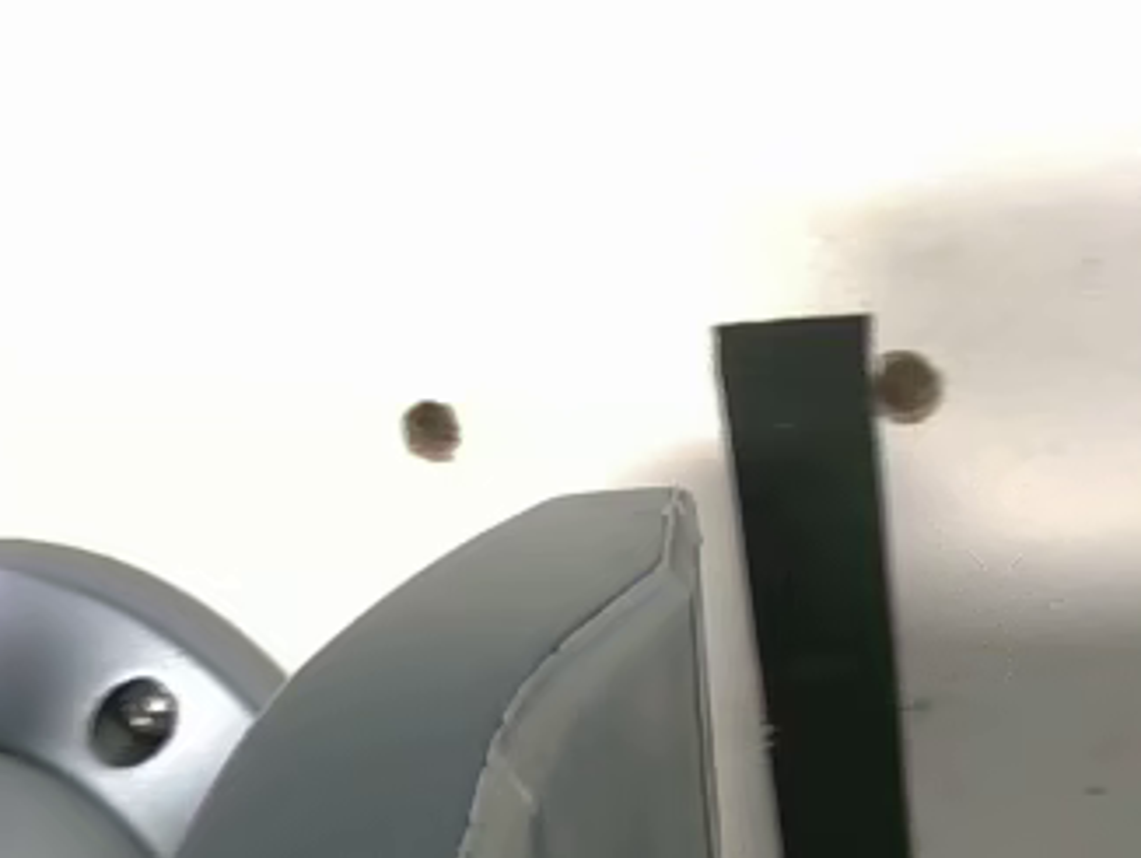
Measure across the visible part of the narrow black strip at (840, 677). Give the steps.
Actual size ≈ 1.8 cm
Edges: (764, 685), (893, 673)
Size in pixels = √((893 − 764)² + (685 − 673)²) = 130 px
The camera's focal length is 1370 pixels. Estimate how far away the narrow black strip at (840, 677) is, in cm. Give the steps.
Distance = focal length × actual size ÷ size in pixels = 1370 × 1.8 ÷ 130 = 19.0 cm
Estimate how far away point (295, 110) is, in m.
0.174
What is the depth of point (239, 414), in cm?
19.3
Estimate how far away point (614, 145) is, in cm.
16.9
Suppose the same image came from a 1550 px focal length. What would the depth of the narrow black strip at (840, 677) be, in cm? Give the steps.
Distance = focal length × actual size ÷ size in pixels = 1550 × 1.8 ÷ 130 = 21.5 cm
